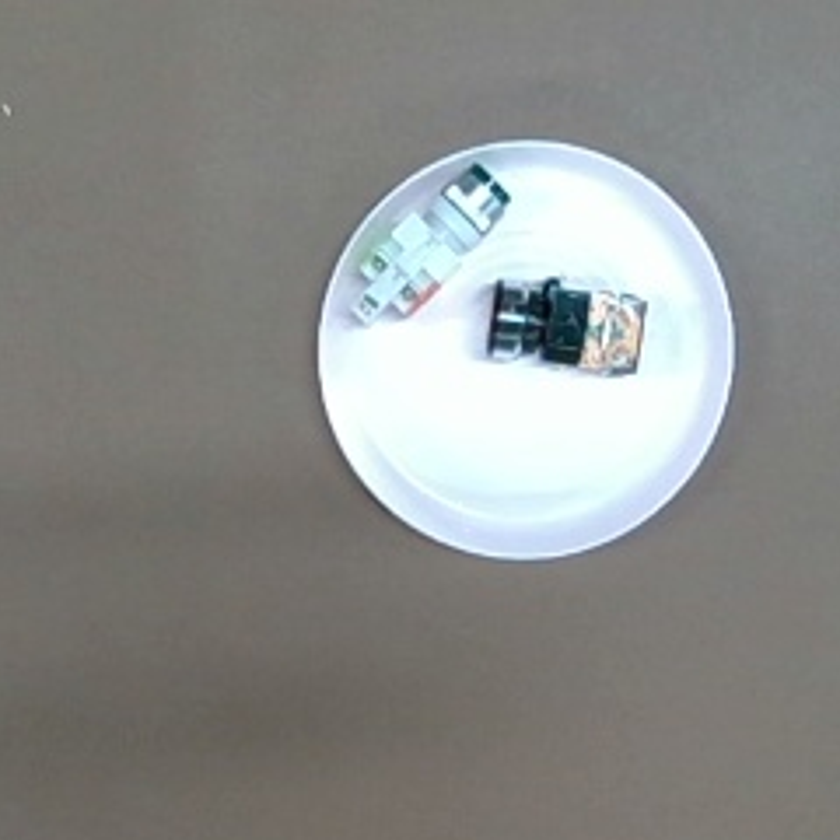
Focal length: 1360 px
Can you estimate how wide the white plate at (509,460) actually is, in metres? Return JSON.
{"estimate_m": 0.185}
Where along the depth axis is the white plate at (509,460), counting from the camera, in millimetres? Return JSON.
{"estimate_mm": 627}
